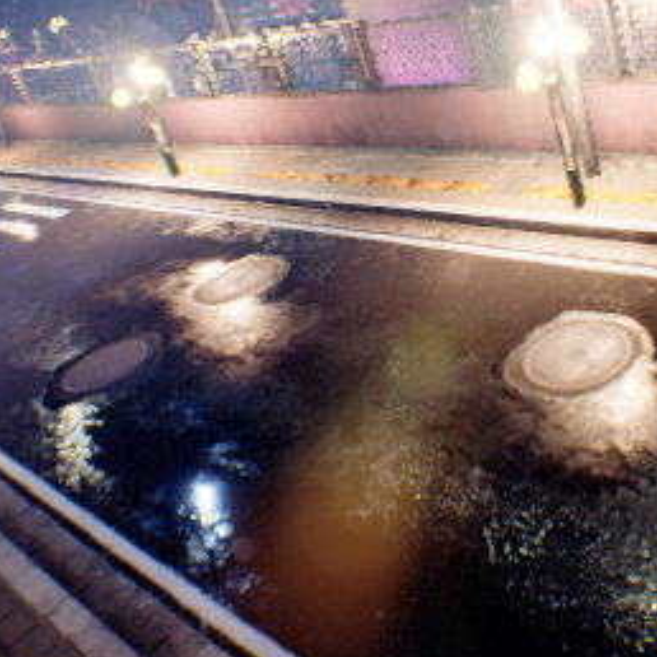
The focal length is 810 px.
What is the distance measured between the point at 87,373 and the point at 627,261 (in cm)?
673

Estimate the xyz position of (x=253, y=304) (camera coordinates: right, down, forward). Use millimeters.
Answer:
(-885, -383, 11079)

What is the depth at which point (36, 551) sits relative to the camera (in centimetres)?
807

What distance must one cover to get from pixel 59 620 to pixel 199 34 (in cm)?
3308

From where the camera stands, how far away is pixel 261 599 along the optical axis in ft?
21.3

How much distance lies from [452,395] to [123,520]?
10.2 ft

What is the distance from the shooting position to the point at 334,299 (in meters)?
10.4

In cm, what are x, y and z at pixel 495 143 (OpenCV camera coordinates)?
(264, -292, 1229)

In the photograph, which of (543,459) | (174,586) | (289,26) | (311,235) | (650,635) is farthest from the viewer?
(289,26)

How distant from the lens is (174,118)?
63.7ft

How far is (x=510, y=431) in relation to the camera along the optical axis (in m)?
6.97

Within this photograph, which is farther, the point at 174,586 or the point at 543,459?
the point at 174,586

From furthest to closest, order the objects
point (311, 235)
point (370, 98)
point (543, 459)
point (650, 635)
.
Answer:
point (370, 98) → point (311, 235) → point (543, 459) → point (650, 635)

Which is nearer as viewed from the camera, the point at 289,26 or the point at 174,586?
the point at 174,586

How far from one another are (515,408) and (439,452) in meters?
0.78

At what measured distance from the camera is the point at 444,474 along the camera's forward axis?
269 inches

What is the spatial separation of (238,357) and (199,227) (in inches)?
207

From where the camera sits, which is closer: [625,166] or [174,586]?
[174,586]

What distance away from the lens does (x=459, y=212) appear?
10.8 m

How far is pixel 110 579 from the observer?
735cm

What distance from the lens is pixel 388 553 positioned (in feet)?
20.9

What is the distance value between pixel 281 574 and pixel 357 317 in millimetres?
3755

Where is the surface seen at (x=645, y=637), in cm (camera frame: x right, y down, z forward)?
(193, 184, 492)
